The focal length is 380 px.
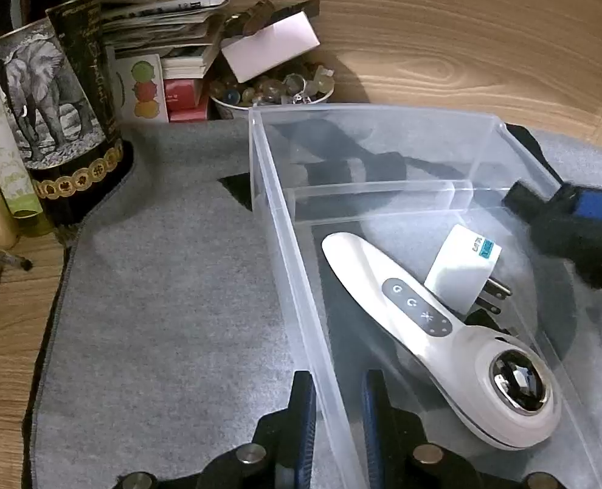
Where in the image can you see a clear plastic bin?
(280, 210)

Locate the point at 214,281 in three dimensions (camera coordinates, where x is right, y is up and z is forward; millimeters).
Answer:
(-48, -20, 204)

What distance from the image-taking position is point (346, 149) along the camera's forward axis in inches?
8.61

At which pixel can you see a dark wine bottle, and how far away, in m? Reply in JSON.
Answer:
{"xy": [47, 78], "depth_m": 0.147}

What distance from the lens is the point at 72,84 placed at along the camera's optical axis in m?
0.16

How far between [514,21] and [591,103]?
0.18 metres

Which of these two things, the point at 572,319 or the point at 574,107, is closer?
the point at 572,319

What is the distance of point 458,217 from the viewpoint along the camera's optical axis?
25.4 centimetres

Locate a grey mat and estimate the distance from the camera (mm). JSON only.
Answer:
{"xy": [169, 308], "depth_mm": 191}

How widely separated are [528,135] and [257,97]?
297mm

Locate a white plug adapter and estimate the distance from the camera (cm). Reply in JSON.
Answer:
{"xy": [464, 269], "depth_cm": 17.2}

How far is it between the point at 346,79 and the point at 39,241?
1.063 feet

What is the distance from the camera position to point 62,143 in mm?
175

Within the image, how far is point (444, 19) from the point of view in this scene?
32.0cm

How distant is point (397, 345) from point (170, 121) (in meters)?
0.23

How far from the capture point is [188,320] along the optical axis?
18.7cm

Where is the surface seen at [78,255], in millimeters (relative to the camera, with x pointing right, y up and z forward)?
(-134, -3, 197)

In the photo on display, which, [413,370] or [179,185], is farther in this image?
[179,185]

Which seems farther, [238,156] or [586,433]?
[238,156]

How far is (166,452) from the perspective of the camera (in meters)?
0.14

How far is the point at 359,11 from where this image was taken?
31.5 cm
